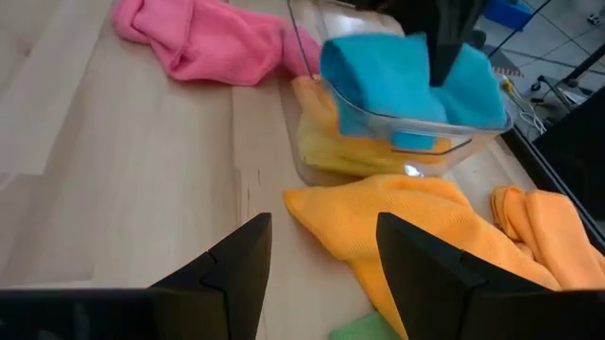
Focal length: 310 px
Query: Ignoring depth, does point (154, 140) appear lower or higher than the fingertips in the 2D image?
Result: higher
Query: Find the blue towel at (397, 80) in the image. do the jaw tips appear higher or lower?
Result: lower
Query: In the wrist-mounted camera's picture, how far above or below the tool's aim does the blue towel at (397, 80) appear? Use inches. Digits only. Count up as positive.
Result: 1.5
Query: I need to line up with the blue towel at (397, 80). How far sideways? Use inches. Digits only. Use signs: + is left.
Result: -2.5
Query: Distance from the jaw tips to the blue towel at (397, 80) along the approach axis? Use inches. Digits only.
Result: 6.0
